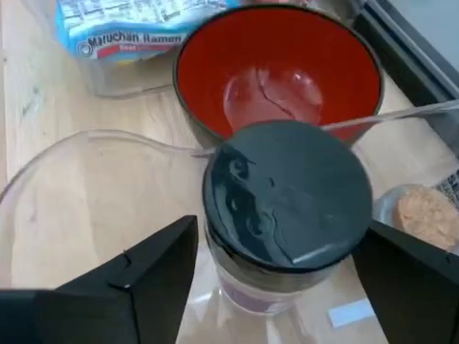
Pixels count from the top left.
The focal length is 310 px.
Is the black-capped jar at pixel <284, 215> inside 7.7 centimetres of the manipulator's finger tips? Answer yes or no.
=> Yes.
